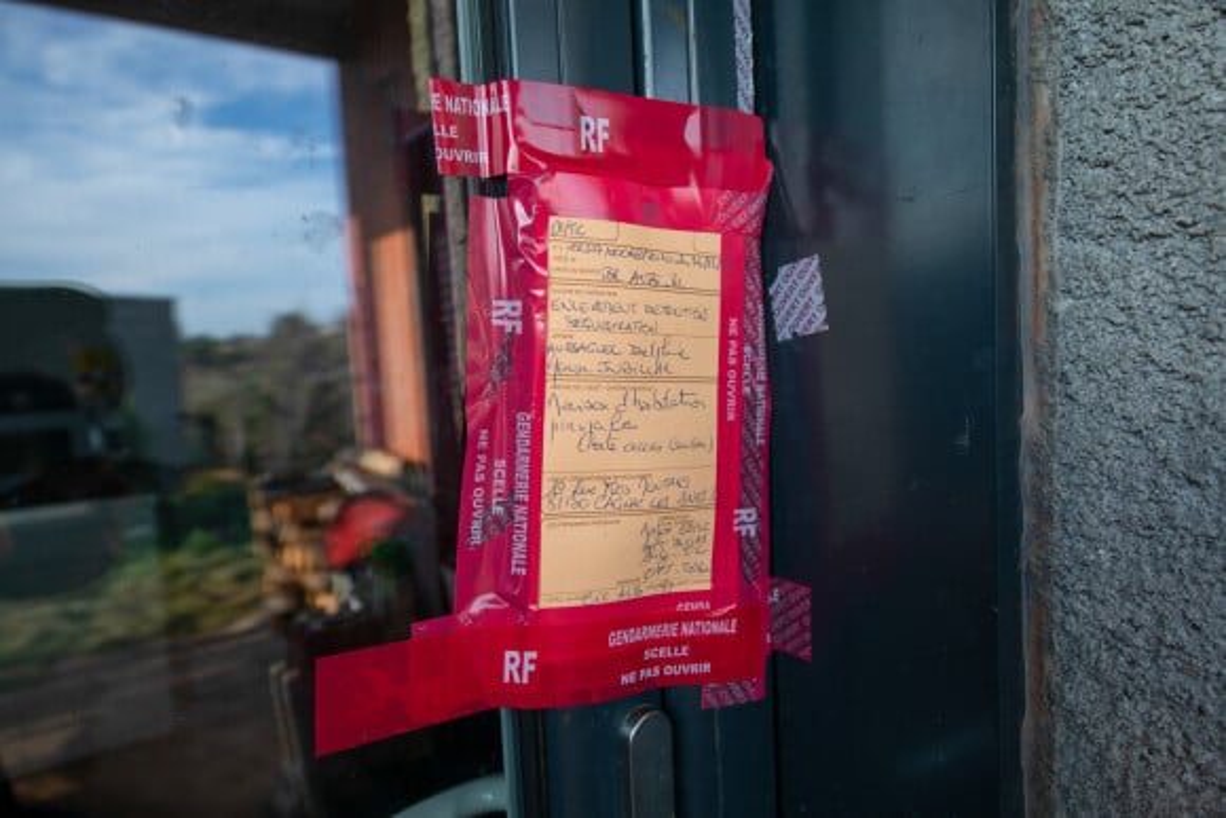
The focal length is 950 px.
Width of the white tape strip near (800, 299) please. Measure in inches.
1.2 inches

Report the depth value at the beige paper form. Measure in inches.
19.9 inches

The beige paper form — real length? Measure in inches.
7.8 inches

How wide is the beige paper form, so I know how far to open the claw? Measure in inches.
3.5 inches

